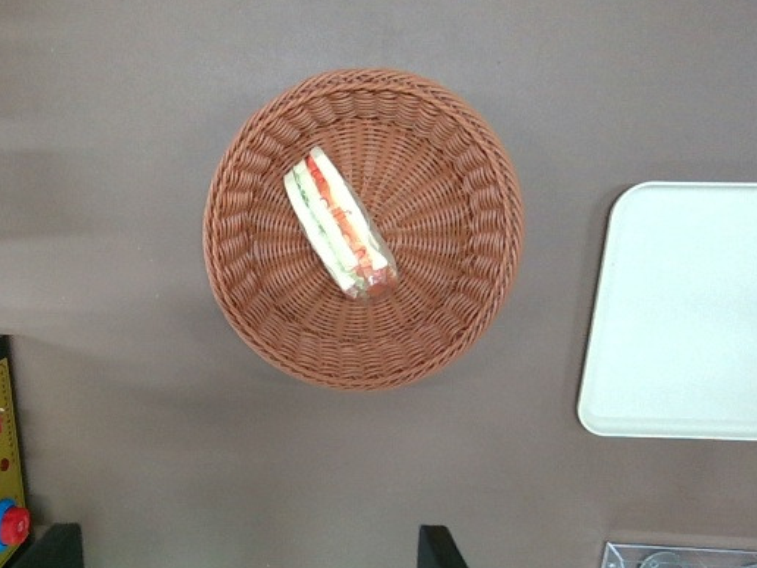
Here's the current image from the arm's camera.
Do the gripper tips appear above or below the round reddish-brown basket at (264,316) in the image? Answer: The gripper tips appear below the round reddish-brown basket at (264,316) in the image.
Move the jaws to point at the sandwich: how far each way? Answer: Approximately 5 centimetres to the right and 10 centimetres up.
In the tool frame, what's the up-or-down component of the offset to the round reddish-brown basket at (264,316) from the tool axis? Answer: About 2 centimetres up.
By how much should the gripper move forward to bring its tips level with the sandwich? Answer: Estimated 33 centimetres.
